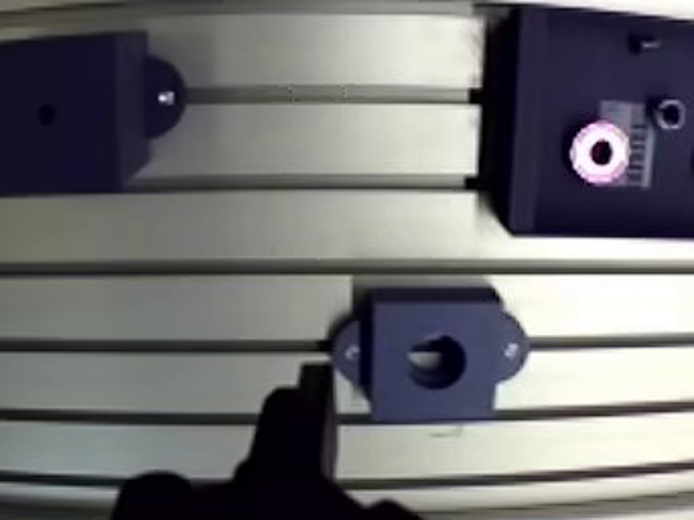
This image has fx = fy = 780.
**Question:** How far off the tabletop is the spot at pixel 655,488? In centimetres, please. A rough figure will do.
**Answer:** 0cm

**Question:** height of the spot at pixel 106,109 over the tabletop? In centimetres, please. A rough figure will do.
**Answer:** 7cm

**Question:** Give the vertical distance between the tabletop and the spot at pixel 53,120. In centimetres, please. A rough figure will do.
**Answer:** 7cm

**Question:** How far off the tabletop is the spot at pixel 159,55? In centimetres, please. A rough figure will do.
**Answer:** 0cm

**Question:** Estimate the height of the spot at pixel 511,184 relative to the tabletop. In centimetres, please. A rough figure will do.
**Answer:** 3cm

